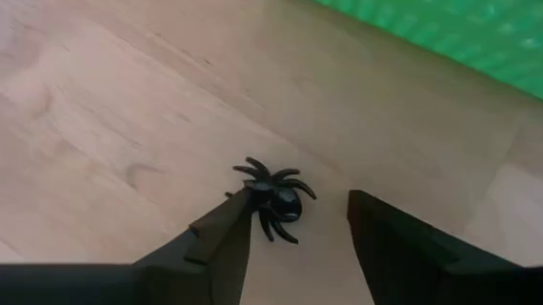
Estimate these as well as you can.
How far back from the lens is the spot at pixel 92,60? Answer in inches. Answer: 5.0
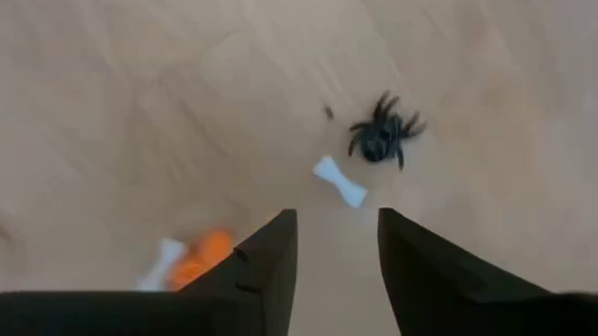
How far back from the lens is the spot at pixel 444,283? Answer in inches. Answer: 2.6
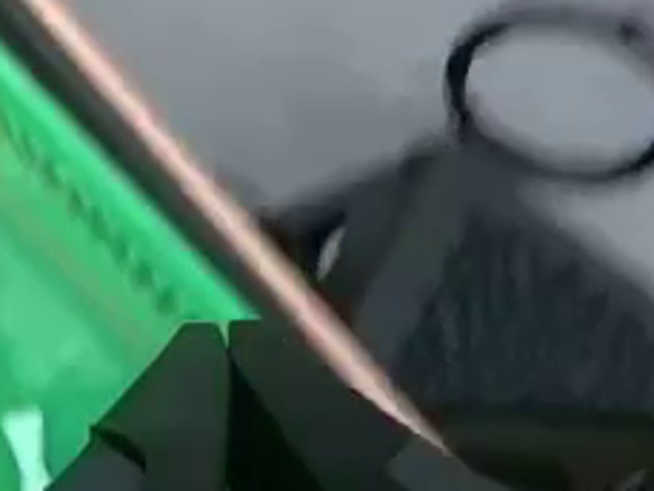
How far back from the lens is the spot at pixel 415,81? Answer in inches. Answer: 47.7
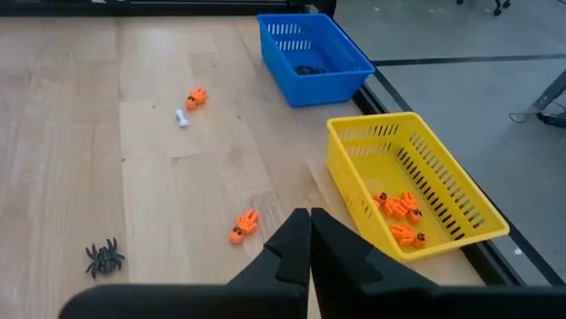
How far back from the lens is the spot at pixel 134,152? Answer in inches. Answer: 12.8
